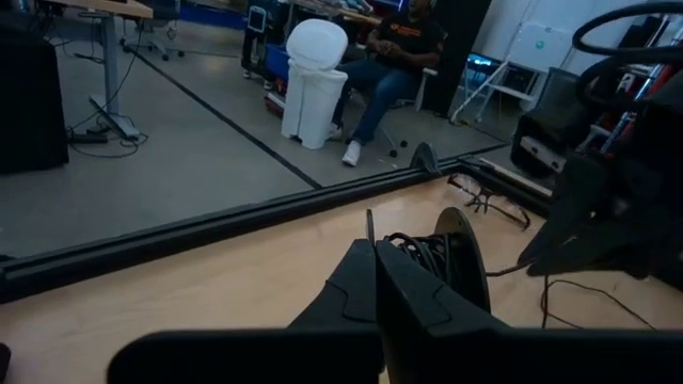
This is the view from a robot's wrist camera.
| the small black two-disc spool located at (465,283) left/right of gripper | Right. |
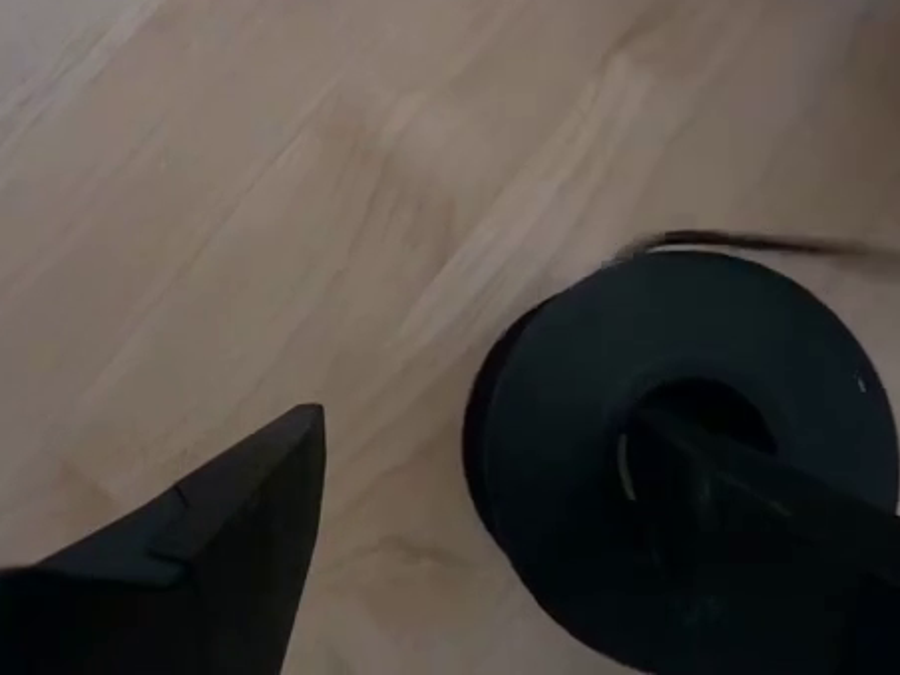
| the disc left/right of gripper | Right. |
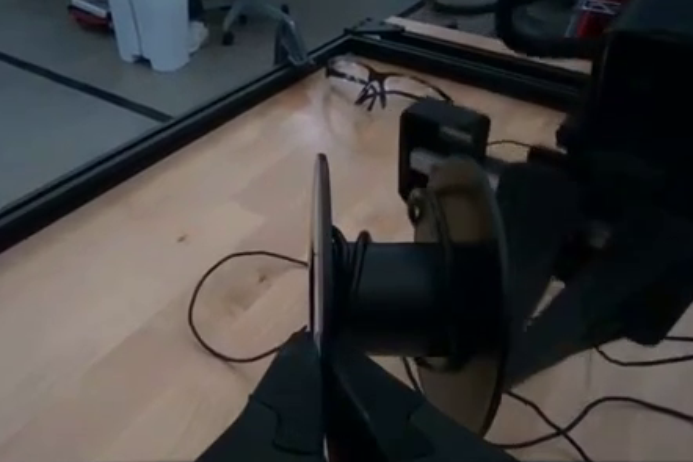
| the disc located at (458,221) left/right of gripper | Right. |
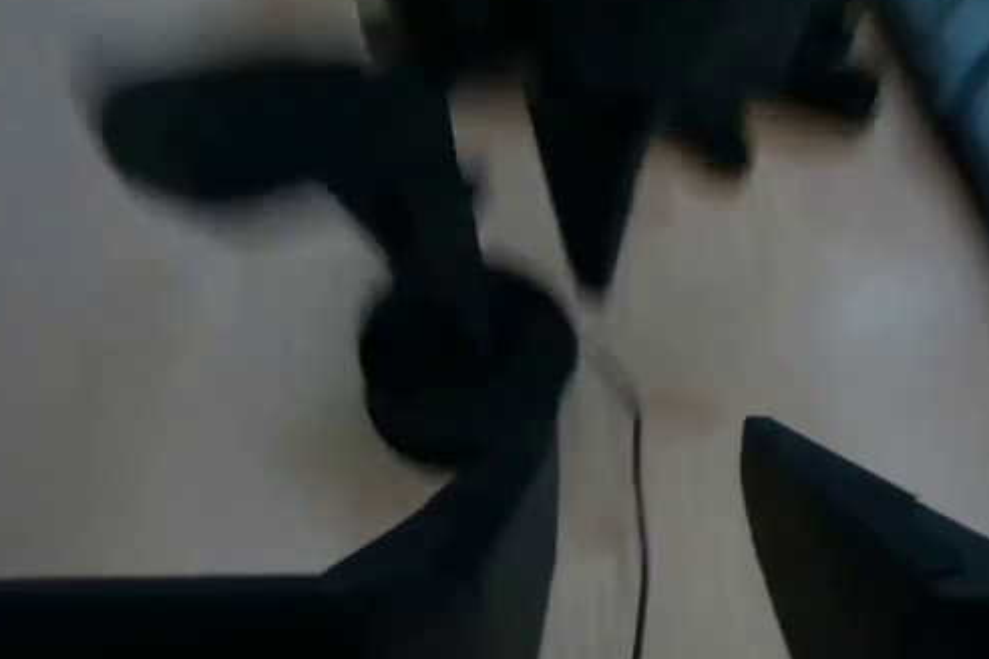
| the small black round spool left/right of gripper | Left. |
